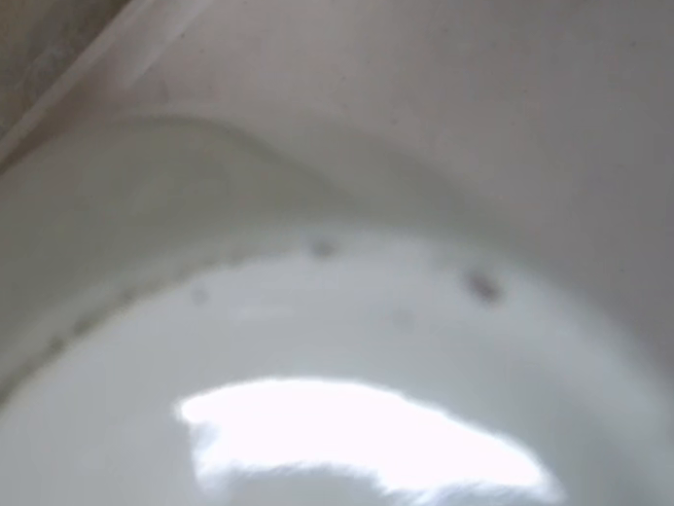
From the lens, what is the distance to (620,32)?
144 millimetres

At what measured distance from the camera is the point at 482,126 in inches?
5.42

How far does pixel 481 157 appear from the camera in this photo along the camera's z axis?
13.8 centimetres

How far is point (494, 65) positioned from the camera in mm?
137

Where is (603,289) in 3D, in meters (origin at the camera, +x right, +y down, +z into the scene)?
(0.045, 0.007, 0.149)

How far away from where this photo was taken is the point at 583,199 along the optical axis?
0.479 feet

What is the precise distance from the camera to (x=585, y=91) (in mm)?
143

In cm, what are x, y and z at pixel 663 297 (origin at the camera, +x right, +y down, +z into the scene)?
(5.5, 0.9, 15.4)

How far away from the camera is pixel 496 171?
0.140 metres

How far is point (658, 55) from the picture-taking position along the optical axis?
14.6 cm

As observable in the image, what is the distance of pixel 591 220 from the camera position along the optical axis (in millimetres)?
147

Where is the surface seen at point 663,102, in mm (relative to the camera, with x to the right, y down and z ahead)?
(51, -23, 148)
